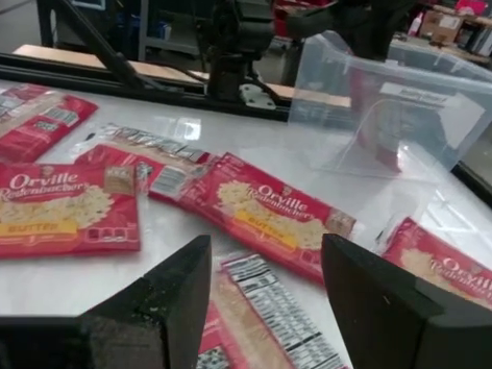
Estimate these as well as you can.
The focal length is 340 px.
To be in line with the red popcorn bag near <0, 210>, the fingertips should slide 7 inches left.
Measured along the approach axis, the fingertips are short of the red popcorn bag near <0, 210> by 5 inches.
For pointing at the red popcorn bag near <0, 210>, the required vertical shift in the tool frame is down.
